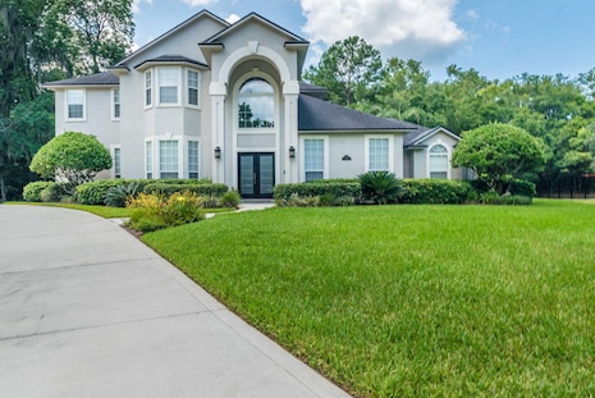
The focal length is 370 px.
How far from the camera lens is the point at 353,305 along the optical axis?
3.86m

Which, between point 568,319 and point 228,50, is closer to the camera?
point 568,319

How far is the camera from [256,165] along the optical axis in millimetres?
16813

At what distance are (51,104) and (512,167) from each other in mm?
25995

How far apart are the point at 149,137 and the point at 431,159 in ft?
44.1

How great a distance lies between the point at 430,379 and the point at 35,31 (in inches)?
1211

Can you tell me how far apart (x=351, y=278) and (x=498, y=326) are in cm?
167

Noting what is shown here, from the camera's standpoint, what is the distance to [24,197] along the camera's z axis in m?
17.7

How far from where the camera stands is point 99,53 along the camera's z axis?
27949mm

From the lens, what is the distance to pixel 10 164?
78.4 ft

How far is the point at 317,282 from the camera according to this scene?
458 cm

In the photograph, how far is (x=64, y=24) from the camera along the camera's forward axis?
24.5 meters

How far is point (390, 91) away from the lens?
36.4 metres

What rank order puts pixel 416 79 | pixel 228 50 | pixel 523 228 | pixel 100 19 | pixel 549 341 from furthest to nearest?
pixel 416 79
pixel 100 19
pixel 228 50
pixel 523 228
pixel 549 341

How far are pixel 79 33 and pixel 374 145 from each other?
2578 cm

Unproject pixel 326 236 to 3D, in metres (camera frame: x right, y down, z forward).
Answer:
(0.54, 0.71, 7.31)

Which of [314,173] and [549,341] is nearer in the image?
[549,341]

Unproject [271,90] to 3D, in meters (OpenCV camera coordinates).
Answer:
(-1.22, -5.00, 16.84)

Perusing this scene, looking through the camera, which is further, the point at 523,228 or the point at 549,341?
the point at 523,228

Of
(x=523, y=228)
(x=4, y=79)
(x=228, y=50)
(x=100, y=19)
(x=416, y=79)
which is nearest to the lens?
(x=523, y=228)

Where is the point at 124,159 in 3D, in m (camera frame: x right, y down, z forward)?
(-8.14, -1.87, 16.74)

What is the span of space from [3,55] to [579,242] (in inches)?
1193

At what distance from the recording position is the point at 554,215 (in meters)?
11.0
